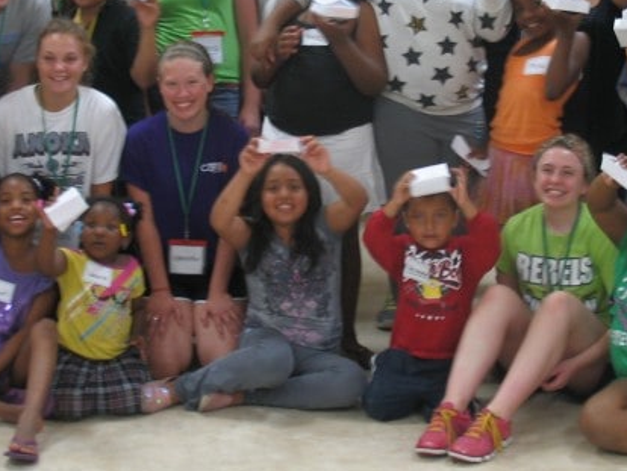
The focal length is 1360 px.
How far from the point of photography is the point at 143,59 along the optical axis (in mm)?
4482

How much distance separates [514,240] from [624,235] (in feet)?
1.05

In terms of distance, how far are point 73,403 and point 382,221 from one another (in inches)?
40.5

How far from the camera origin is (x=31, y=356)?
3.95 metres

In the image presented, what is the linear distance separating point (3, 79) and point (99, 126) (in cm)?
47

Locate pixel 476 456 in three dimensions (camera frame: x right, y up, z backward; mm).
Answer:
(427, -575, -3599)

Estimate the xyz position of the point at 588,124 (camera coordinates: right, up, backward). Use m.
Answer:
(0.90, 0.36, -4.41)

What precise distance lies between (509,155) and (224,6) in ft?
3.64

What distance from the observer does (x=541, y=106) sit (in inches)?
168

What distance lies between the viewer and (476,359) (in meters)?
3.78

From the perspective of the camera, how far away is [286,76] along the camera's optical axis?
4.41 m

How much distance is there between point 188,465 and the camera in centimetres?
362

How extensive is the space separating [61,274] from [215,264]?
480mm

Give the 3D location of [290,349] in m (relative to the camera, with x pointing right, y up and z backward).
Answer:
(-0.07, -0.33, -4.04)

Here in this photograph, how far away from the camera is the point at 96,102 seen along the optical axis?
426 cm

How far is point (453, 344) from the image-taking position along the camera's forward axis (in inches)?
156

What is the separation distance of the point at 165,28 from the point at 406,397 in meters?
1.53

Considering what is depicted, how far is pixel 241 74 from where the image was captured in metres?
4.75
